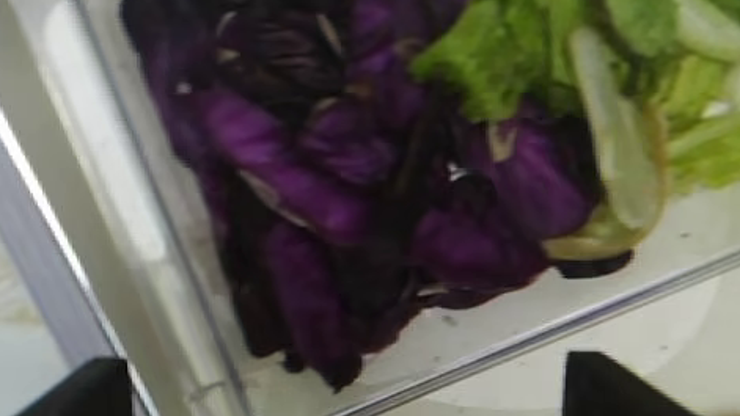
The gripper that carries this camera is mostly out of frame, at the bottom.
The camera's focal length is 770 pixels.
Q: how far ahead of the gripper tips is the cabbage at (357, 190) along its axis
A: approx. 0.080 m
